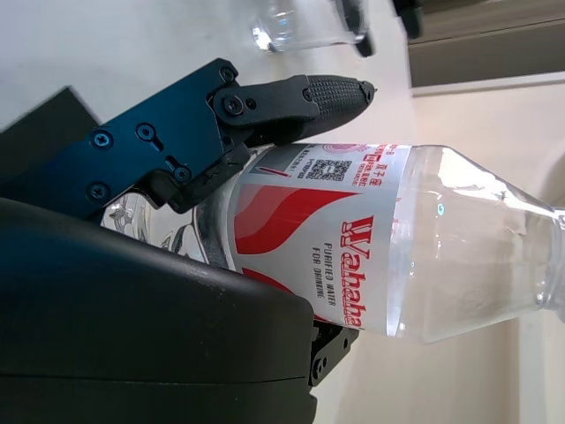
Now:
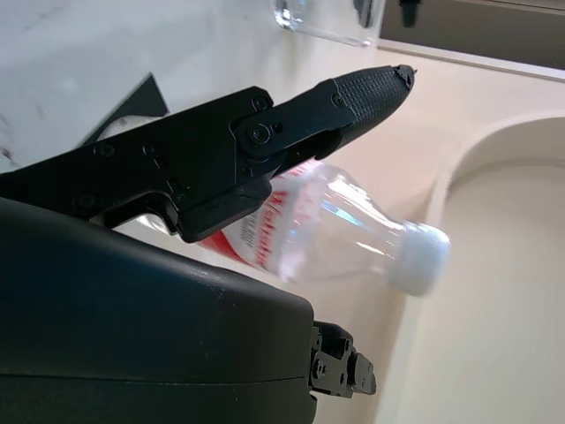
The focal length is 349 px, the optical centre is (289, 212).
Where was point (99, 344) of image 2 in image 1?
on the gripper
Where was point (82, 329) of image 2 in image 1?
on the gripper
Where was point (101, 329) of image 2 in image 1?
on the gripper
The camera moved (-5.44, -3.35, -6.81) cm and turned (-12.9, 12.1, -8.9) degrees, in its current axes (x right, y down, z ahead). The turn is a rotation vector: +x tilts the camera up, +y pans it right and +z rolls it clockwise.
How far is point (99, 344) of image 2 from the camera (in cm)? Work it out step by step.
Same point in image 1: it moves with the camera, so can't triangulate
Estimated depth: about 5.2 cm
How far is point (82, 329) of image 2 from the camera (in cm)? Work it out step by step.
Same point in image 1: it moves with the camera, so can't triangulate
Estimated depth: about 5.0 cm
